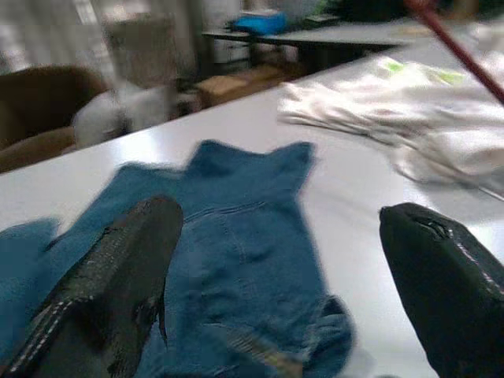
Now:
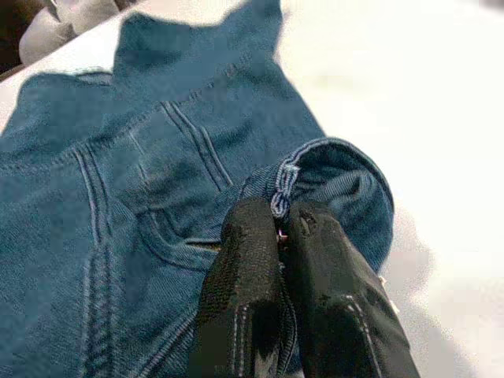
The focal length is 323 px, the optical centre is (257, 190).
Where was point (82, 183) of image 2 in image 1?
hidden
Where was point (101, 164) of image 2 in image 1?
hidden
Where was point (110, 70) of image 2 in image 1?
[162, 168]
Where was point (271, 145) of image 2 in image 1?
[258, 239]
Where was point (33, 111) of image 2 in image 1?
[110, 186]
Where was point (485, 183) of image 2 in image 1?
[369, 282]
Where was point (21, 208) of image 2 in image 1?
hidden
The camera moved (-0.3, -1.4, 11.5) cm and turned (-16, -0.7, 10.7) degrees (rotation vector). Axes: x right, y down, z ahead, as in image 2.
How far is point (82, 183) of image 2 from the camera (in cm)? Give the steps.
Same point in image 1: hidden, so can't triangulate
Estimated depth ≈ 17.2 cm
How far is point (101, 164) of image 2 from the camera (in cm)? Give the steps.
Same point in image 1: hidden, so can't triangulate
Estimated depth ≈ 18.0 cm
